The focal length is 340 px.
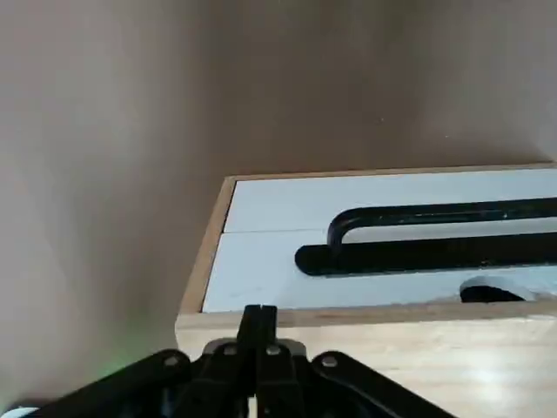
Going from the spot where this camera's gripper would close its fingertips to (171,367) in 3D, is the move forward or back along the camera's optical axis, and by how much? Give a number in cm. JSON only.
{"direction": "back", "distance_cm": 5.5}

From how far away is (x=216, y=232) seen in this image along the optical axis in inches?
9.91

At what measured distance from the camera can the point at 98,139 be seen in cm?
32.8

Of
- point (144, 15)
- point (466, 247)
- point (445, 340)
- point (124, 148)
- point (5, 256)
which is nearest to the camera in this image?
point (445, 340)

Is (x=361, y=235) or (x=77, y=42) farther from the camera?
(x=77, y=42)

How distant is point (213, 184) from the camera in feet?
1.149

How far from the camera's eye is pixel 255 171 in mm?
344

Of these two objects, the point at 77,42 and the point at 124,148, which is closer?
the point at 77,42

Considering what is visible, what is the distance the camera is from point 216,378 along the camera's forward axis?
0.090 meters

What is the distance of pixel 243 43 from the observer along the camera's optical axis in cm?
28.9

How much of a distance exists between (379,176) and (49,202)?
34.5 centimetres

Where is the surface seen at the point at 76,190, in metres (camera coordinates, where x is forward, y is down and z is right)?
(0.353, -0.025, -0.215)

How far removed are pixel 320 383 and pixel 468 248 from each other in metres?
0.158

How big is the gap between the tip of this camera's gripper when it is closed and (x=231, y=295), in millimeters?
42

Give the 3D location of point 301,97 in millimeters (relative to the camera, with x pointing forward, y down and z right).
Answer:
(310, -107, 20)

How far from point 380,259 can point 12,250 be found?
1.359 feet

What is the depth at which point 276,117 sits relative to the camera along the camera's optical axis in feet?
1.046

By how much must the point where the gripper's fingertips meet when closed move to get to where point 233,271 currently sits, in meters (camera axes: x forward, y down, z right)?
(0.056, -0.015, -0.021)

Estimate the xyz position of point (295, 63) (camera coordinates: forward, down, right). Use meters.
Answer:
(0.297, -0.133, 0.014)

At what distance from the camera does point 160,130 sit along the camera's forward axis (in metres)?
0.324

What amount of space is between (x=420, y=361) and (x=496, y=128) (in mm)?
250

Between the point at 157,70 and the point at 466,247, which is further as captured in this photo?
the point at 157,70

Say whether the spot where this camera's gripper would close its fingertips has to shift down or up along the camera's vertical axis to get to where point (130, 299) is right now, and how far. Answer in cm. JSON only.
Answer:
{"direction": "down", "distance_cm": 5.7}

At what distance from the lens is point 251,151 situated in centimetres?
33.4

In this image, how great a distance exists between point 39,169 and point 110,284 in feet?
0.506

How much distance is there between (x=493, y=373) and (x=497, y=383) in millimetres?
10

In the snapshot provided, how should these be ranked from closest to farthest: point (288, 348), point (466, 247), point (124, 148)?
point (288, 348), point (466, 247), point (124, 148)
